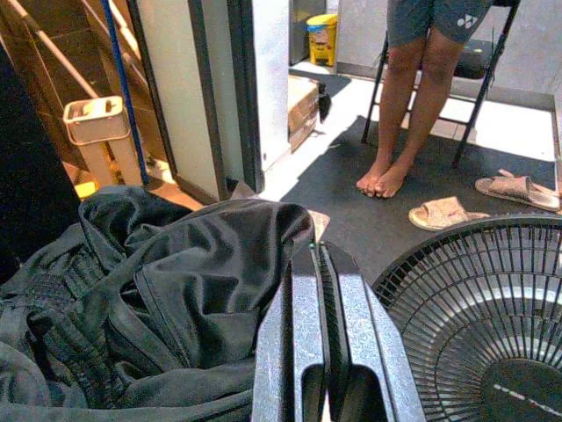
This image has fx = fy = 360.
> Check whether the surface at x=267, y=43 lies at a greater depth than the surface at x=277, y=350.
Yes.
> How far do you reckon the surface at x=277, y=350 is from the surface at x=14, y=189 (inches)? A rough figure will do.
16 inches.
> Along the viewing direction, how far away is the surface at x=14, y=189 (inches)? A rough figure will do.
15 inches.
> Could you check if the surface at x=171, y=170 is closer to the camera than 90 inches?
Yes.
